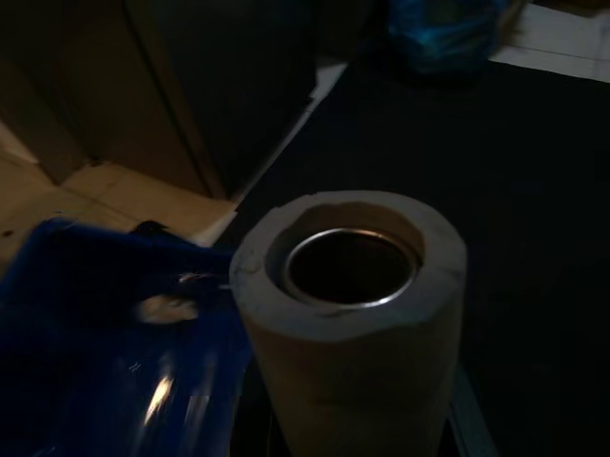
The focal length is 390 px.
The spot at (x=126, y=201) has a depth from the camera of 102.6 cm.
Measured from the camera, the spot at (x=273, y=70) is 92.7 cm away.
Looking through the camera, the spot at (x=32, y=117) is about 96.6 cm away.
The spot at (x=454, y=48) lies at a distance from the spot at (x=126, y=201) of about 98.0 cm.
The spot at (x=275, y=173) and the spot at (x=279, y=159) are 5.1 cm apart.
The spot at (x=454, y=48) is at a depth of 106.3 cm.
